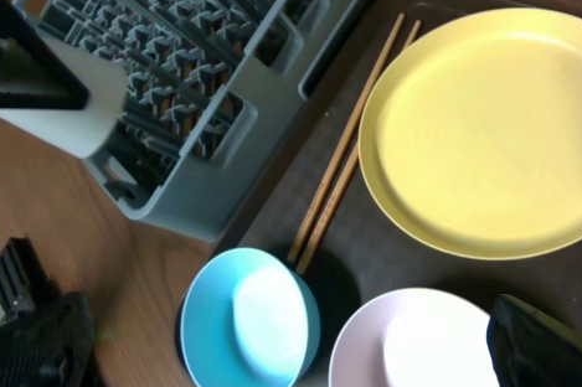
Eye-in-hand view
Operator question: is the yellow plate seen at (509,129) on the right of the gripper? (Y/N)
Y
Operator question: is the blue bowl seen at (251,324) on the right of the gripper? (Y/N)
N
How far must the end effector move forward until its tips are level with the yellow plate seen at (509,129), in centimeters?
20.8 cm forward.
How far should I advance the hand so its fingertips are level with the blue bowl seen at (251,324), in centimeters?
Close to 19.6 cm.
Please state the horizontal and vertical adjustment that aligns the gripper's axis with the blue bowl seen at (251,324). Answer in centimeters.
Move the gripper 3.0 cm left and 18.8 cm down.
